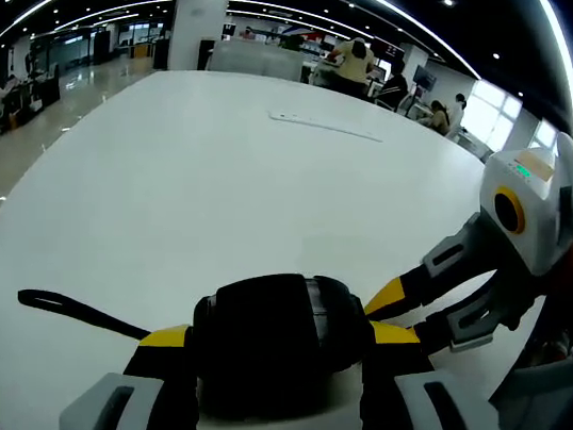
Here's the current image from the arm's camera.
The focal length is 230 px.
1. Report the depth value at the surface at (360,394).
roughly 11.9 cm
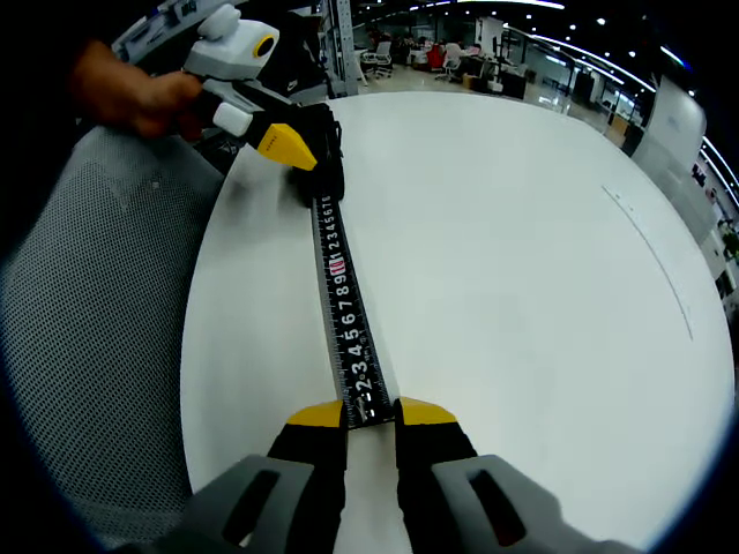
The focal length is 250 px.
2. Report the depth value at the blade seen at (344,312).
roughly 14.5 cm
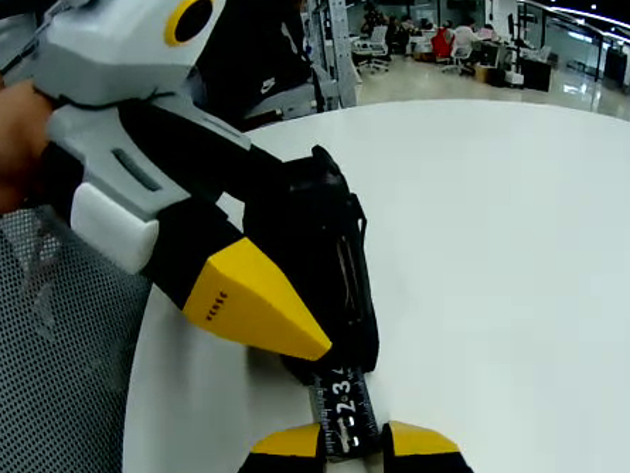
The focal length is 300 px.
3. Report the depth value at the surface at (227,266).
roughly 8.3 cm
